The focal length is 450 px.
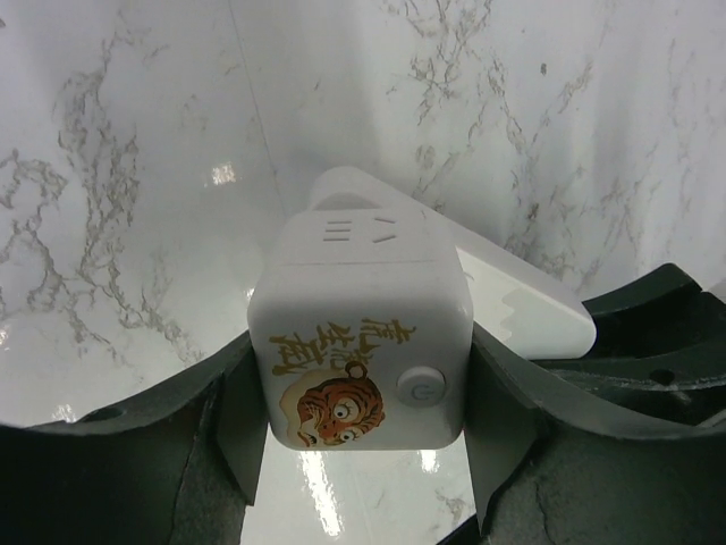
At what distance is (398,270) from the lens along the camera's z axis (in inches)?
4.37

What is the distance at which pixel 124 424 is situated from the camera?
66 millimetres

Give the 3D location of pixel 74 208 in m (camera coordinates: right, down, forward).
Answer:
(-0.103, -0.023, 0.154)

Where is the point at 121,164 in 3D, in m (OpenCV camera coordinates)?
(-0.088, -0.039, 0.157)

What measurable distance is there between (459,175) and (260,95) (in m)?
0.116

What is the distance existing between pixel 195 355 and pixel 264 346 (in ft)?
0.317

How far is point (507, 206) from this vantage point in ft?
0.886

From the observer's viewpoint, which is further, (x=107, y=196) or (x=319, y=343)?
(x=107, y=196)

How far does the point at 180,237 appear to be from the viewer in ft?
0.574

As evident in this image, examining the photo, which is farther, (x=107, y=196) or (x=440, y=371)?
(x=107, y=196)

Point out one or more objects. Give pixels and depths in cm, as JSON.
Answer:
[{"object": "white cube", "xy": [361, 341], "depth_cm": 10.8}]

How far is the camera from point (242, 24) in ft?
0.543

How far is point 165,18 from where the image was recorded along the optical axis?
15.2 centimetres

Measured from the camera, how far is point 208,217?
0.585ft

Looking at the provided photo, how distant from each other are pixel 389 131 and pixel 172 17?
10.0cm

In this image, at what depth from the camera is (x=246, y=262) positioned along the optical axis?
0.630ft

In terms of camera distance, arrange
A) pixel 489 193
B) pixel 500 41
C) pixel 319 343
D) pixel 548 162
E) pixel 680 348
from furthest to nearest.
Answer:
1. pixel 548 162
2. pixel 489 193
3. pixel 500 41
4. pixel 680 348
5. pixel 319 343

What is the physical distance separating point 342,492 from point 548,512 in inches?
8.49
